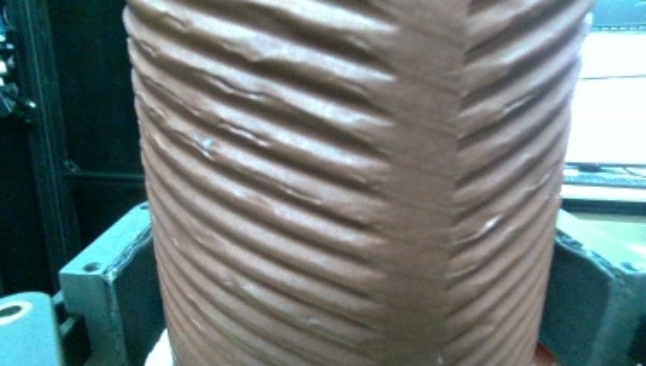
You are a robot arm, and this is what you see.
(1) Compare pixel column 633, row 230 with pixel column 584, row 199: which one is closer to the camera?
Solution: Closer: pixel column 584, row 199
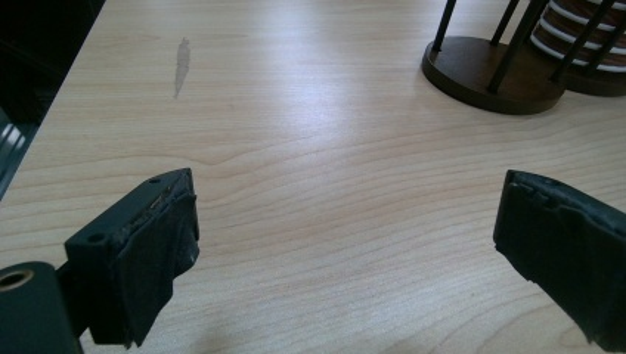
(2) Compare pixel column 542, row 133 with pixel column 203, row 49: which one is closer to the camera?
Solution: Closer: pixel column 542, row 133
